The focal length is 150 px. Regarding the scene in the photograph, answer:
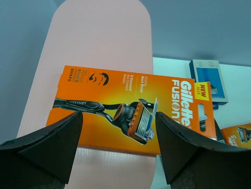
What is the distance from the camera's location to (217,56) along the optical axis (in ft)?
2.111

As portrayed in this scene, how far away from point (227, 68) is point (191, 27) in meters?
0.293

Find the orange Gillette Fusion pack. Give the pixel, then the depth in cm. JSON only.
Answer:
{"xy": [129, 108], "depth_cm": 18.3}

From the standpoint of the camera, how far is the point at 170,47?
0.624m

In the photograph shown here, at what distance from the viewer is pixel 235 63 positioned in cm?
67.8

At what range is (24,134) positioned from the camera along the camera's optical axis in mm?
198

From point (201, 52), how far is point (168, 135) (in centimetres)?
63.6

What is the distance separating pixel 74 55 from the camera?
246mm

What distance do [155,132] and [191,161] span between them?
10.4cm

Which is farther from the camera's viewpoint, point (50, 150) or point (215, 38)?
point (215, 38)

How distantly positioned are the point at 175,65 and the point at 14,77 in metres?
0.584

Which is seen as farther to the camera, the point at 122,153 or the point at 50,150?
the point at 122,153

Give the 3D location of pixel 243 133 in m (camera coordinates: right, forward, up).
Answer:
(0.417, 0.536, -0.133)

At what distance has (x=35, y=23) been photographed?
397 mm

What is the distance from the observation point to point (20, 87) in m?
0.367

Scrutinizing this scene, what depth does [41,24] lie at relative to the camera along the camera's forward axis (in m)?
0.424

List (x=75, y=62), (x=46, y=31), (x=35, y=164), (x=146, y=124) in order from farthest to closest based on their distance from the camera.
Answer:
(x=46, y=31) > (x=75, y=62) > (x=146, y=124) > (x=35, y=164)

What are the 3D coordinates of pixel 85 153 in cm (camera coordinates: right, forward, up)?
(-4.8, 19.0, -7.0)
